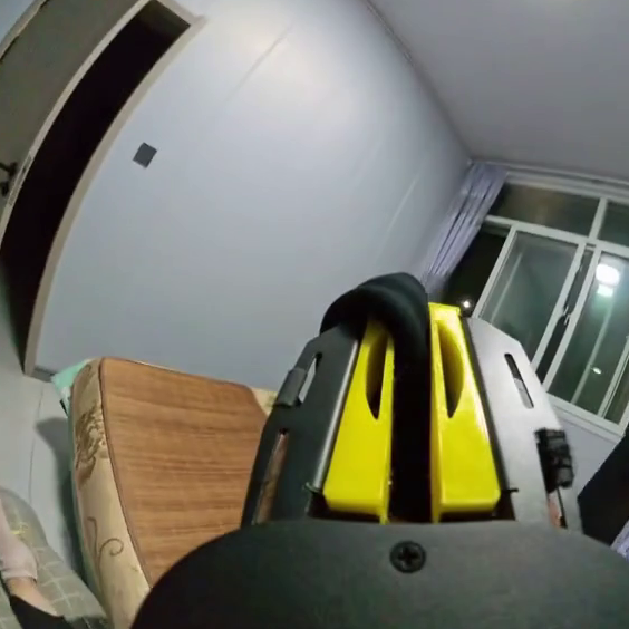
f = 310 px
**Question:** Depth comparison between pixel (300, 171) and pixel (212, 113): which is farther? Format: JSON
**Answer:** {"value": "pixel (300, 171)"}

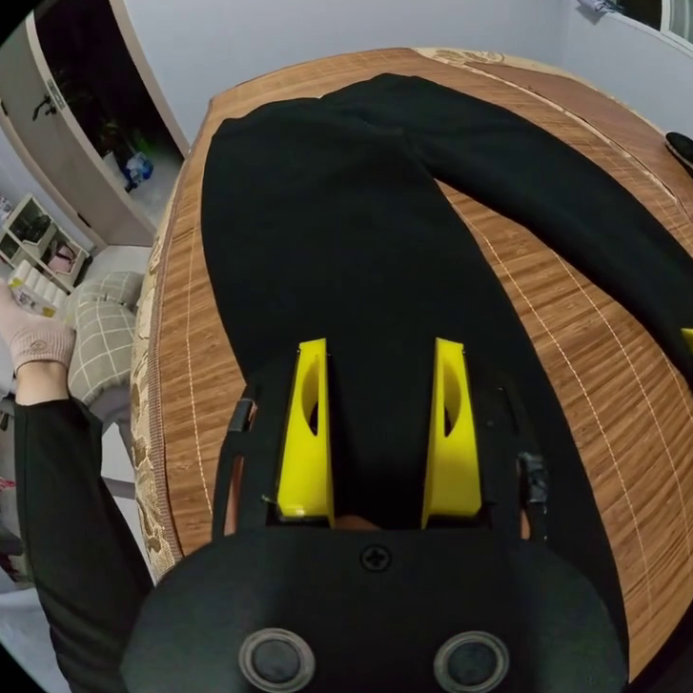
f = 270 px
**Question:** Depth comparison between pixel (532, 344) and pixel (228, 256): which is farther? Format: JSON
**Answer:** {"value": "pixel (228, 256)"}

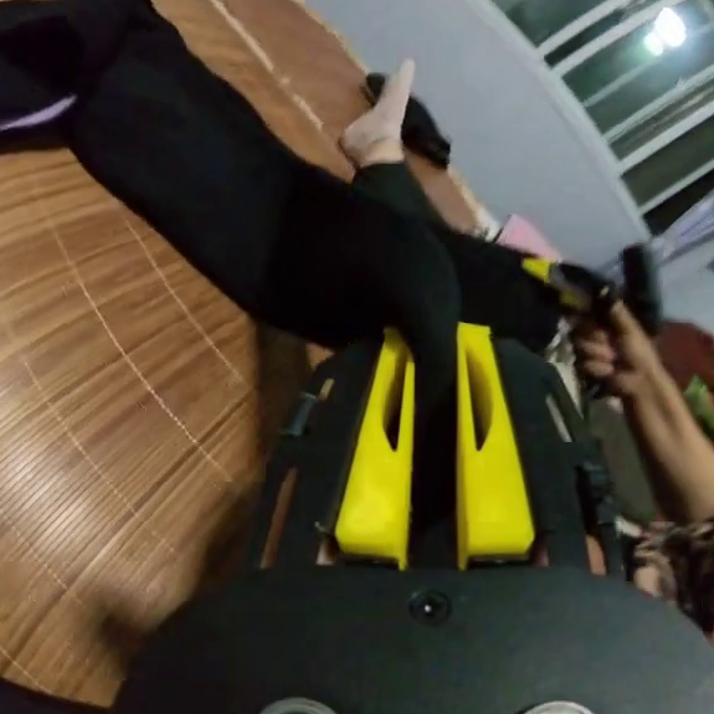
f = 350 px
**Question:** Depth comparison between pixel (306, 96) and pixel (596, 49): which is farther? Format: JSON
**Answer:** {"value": "pixel (596, 49)"}

